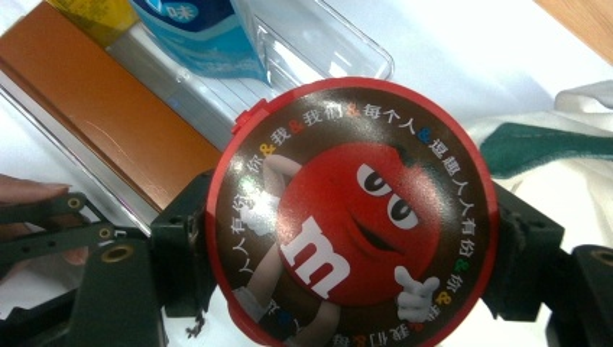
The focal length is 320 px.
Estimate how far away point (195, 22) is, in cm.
15.3
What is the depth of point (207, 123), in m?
0.24
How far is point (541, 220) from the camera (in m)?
0.07
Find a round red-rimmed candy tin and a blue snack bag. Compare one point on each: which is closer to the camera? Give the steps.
Round red-rimmed candy tin: pixel (352, 226), depth: about 7.4 cm
Blue snack bag: pixel (194, 26), depth: about 15.6 cm
Comparison: 7.4 < 15.6
Closer: round red-rimmed candy tin
